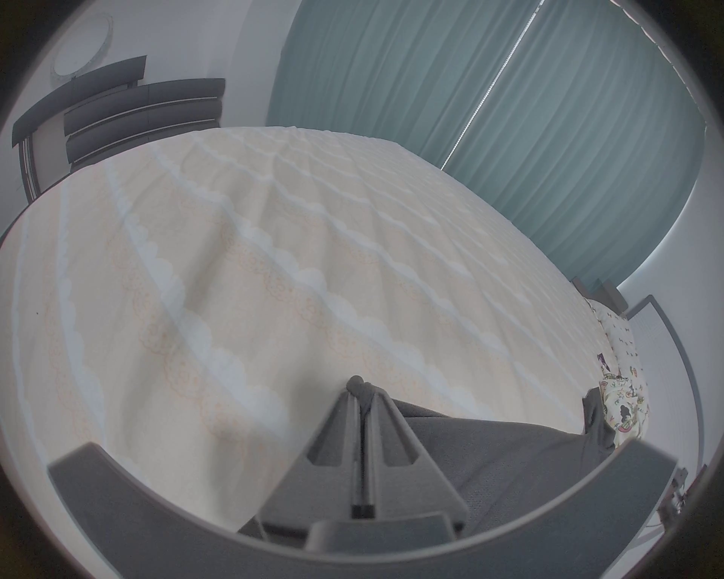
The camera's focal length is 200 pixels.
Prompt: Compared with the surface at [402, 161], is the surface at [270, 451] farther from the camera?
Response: no

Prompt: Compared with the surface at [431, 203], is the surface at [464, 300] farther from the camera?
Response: no

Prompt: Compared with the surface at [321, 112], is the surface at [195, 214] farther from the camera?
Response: no

